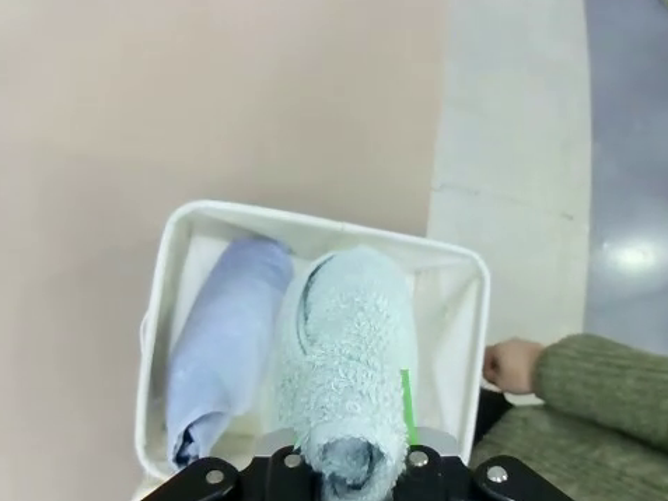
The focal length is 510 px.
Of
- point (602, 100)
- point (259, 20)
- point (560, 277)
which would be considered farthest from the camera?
point (602, 100)

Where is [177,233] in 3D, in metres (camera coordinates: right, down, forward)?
(-0.127, -0.015, 0.399)

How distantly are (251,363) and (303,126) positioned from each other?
0.915 ft

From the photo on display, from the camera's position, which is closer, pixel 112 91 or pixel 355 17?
pixel 112 91

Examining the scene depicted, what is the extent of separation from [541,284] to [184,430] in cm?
157.6

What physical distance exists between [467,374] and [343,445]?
14.25 inches

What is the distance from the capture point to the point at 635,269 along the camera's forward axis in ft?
5.93

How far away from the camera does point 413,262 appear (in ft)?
1.50

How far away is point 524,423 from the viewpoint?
57.5 centimetres

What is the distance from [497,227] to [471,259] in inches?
49.92

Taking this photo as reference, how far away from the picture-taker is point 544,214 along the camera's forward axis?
5.552 ft

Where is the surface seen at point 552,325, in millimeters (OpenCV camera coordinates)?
(765, 260, 1656)

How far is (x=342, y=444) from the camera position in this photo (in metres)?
0.10

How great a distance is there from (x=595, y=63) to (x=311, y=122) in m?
1.87

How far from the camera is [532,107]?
173.6cm

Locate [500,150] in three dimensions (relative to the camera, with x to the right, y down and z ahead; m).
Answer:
(0.573, -0.349, 1.669)

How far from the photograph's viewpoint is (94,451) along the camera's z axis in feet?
1.50

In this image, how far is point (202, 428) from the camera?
319 mm

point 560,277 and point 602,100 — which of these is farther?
point 602,100

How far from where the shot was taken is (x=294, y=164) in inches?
21.58

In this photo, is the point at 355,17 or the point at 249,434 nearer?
the point at 249,434

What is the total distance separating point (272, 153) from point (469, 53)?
55.14 inches

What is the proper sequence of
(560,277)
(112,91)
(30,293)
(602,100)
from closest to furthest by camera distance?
(30,293) < (112,91) < (560,277) < (602,100)
